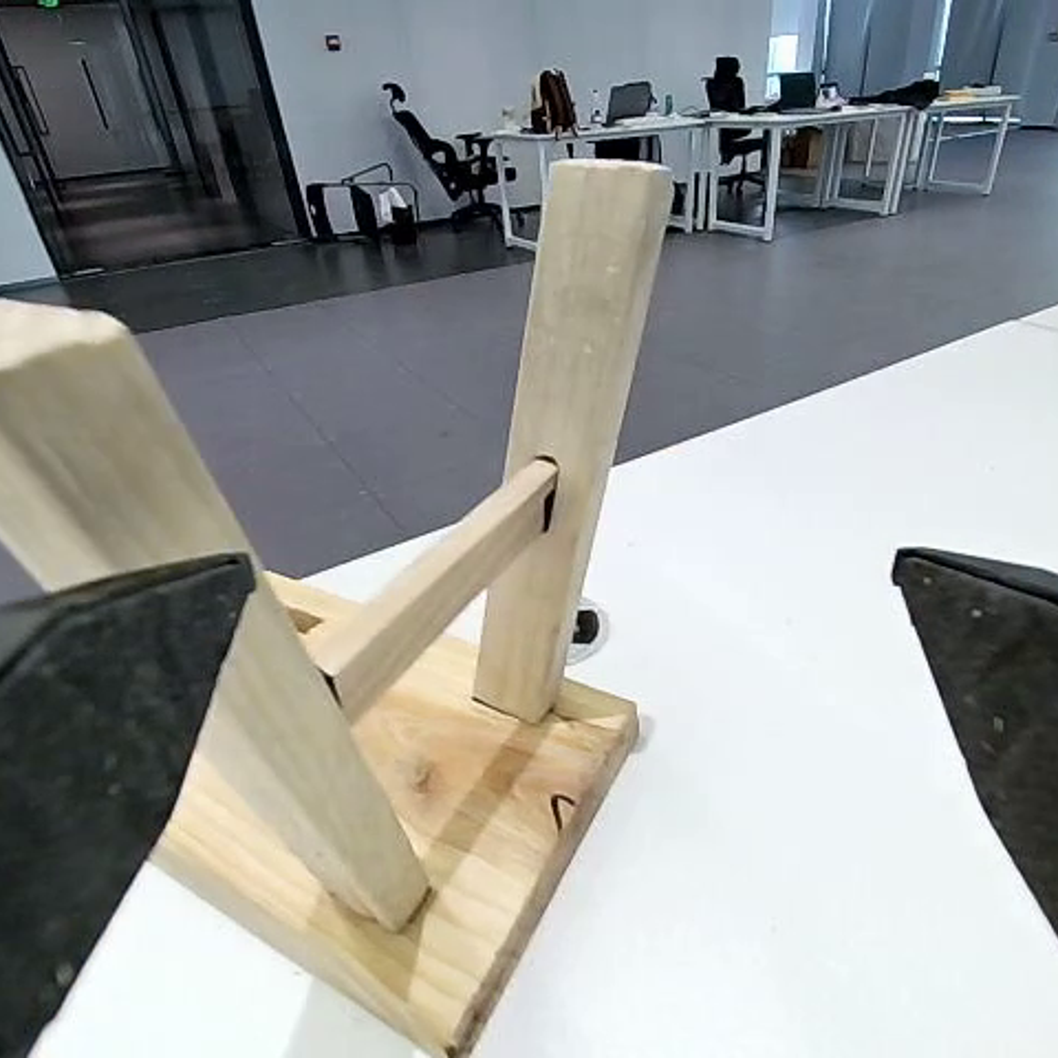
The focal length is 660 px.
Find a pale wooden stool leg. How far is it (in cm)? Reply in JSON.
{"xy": [607, 208], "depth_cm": 18.9}
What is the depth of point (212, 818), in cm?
26.5
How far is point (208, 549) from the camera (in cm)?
11.8
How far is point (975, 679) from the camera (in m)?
0.080
